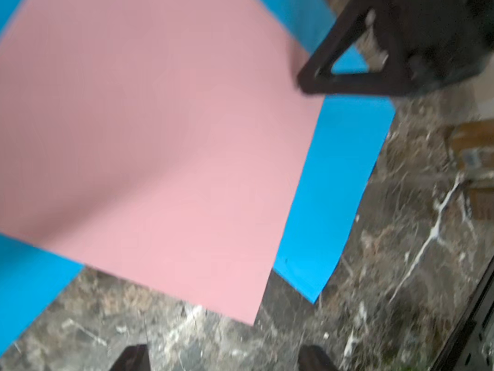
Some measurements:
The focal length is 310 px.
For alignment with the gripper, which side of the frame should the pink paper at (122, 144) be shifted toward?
right
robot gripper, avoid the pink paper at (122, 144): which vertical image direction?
down
